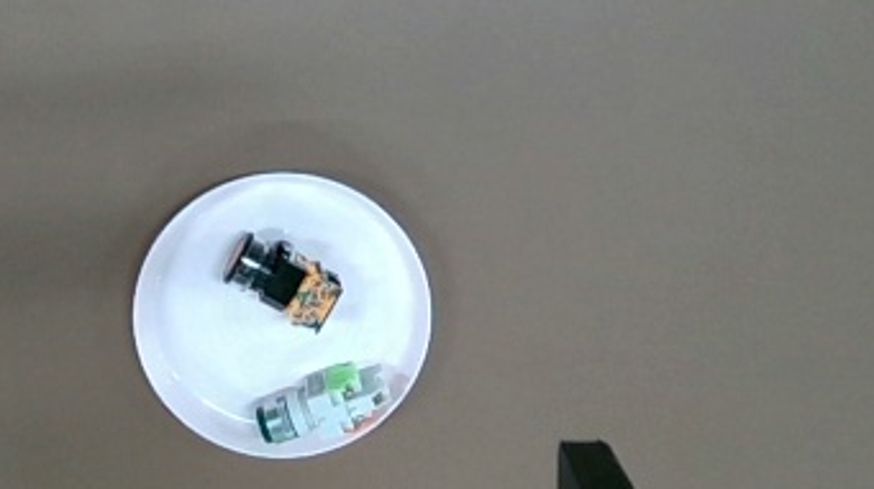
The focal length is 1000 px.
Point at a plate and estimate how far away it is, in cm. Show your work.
Location: (214, 349)
Opposite edges: (134, 316), (429, 316)
Size in pixels = 429 - 134 = 295 px
True size ≈ 18.5 cm
Depth = focal length × true size / size in pixels = 1000 × 18.5 / 295 = 62.7 cm
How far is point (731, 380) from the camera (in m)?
0.652
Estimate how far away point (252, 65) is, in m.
0.611
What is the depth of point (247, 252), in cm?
60.5
